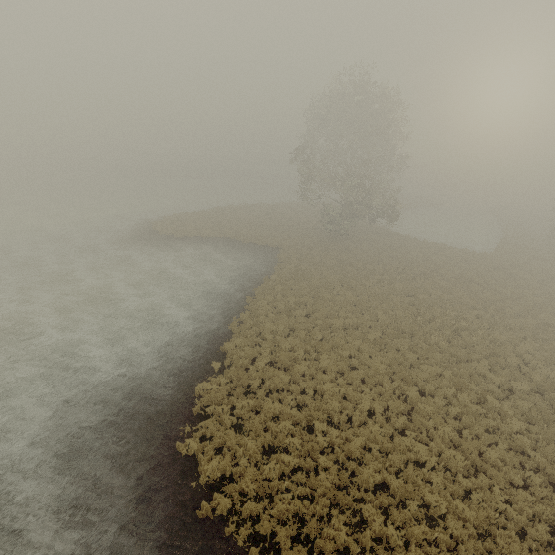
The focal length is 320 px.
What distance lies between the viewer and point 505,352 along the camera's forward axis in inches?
696

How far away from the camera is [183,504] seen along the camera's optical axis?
10080 millimetres

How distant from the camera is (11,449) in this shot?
38.1 ft

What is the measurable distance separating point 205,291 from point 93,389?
34.7ft

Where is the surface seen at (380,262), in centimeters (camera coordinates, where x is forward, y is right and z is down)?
(3140, 1027, -159)

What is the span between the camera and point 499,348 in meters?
18.6

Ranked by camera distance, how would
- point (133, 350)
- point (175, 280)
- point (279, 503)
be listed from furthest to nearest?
1. point (175, 280)
2. point (133, 350)
3. point (279, 503)

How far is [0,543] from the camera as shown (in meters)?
9.10

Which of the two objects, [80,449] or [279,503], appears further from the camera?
[80,449]

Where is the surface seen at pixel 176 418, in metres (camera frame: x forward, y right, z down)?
(13.02, -4.02, 5.63)

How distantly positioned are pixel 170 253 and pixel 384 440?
25.3 meters

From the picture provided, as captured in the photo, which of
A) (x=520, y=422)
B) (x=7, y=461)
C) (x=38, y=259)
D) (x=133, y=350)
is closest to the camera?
(x=7, y=461)

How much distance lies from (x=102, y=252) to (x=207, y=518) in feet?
87.2

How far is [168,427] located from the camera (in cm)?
1262

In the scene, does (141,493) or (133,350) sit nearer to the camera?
(141,493)

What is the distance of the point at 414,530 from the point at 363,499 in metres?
1.68

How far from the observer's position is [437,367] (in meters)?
16.2

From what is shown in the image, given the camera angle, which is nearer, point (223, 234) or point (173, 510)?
point (173, 510)

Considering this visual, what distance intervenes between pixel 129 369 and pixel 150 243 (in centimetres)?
2015
